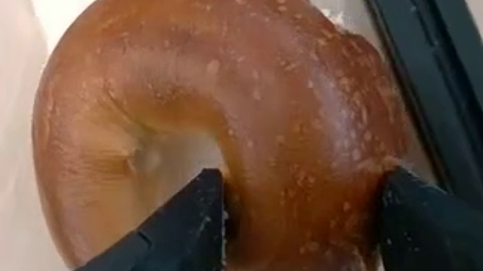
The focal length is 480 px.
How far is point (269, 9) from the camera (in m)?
0.108
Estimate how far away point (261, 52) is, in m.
0.103
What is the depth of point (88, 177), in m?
0.117
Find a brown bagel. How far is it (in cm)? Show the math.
Pixel: (212, 118)
Edge pixels: (65, 31), (377, 263)
Span in pixels = sqrt((377 - 65)^2 + (263 - 31)^2) = 389 px
Real span ≈ 9.3 cm
Distance from the camera = focal length * real span / span in pixels = 480 * 9.3 / 389 = 11.5 cm
